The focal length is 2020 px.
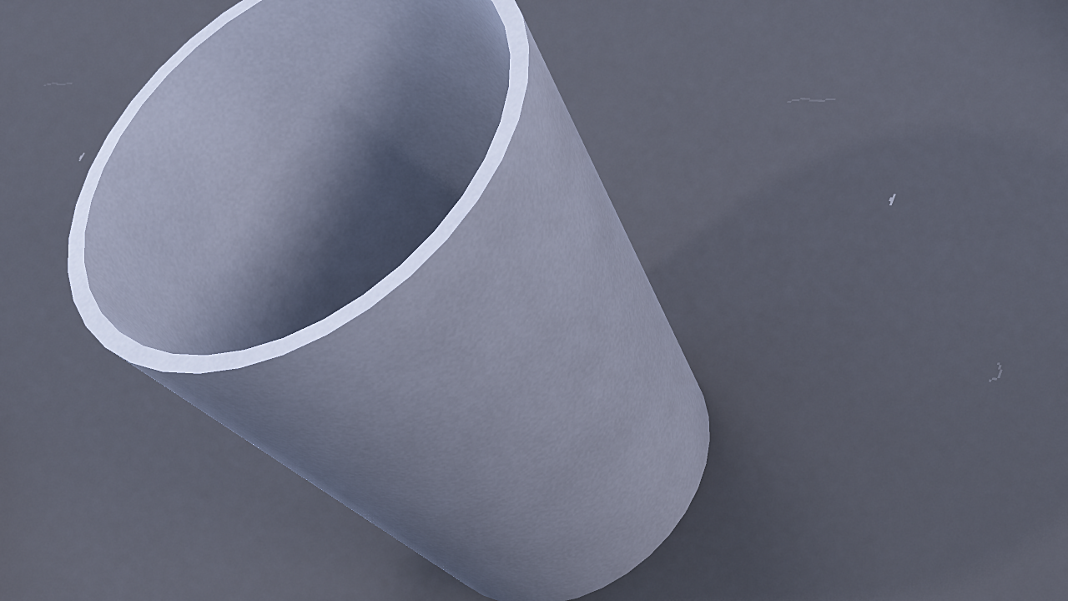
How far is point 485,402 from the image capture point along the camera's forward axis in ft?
0.97

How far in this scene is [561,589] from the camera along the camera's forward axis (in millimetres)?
342

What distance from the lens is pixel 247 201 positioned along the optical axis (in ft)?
1.11

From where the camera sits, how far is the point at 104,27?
52.0 cm

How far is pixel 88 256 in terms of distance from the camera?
0.31 m

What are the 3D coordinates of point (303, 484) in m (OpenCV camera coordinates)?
(-0.045, 0.036, 0.391)

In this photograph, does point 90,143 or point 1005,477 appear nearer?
point 1005,477

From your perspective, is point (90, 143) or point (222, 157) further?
point (90, 143)

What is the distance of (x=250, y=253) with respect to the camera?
34.0cm

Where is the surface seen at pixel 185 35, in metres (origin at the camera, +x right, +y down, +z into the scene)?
(-0.086, -0.065, 0.500)

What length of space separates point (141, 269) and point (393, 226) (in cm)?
5.2

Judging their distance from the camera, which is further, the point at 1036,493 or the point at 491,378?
the point at 1036,493

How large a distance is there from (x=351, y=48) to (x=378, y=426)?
72 millimetres

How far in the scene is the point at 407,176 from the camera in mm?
349

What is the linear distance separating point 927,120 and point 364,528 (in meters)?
0.13

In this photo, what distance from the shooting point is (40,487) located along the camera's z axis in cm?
42.7

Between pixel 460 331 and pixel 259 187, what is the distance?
0.233 feet
